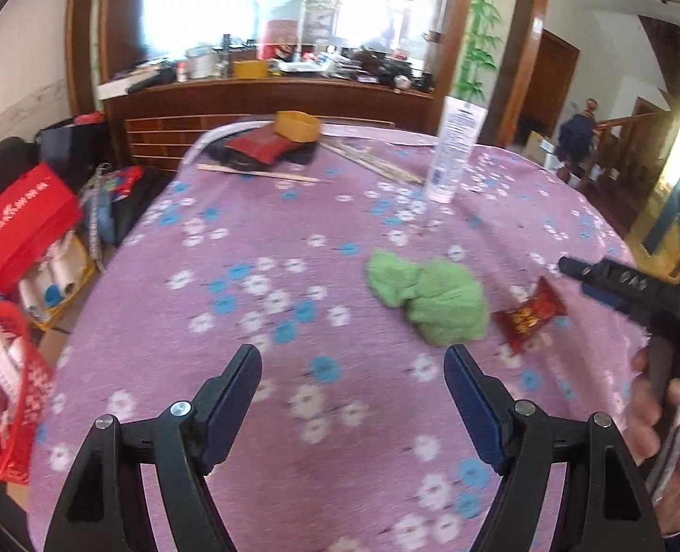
Does the red wrapper @ column 530, row 316 or pixel column 497, row 173 sit farther from the camera? Answer in a sentence.
Pixel column 497, row 173 is more distant.
Guess how far the green cloth @ column 427, row 297 is from the lens. Tell me briefly.
22.6 centimetres, roughly.
Please tell me the depth of the purple floral tablecloth @ column 270, row 221 as seen from the camera. Tell me briefly.
33.7 centimetres.
what is distance of pixel column 187, row 297 to the camera
Answer in a sentence.
Its depth is about 24.6 centimetres.
Depth-wise, pixel column 409, row 174 or pixel column 302, row 357: which comes first? Answer in a sentence.
Pixel column 302, row 357 is nearer.
How far does the camera sit from pixel column 470, row 328? Answer in a sentence.
Pixel column 470, row 328 sits about 21.4 centimetres away.
Which is the far one, pixel column 212, row 371 or pixel column 529, row 268? Tell me briefly.
Farther: pixel column 529, row 268
